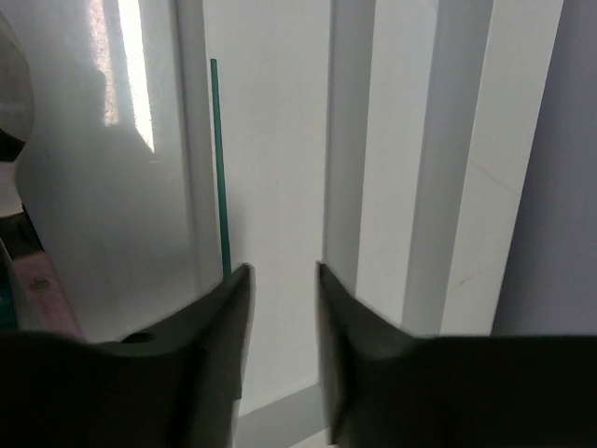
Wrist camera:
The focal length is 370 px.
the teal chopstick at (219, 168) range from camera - 176mm
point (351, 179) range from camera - 204mm
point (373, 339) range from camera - 74mm
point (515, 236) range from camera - 361mm
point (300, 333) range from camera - 242mm
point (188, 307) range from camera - 95mm
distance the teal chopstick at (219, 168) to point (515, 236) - 316mm
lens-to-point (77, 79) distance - 141mm
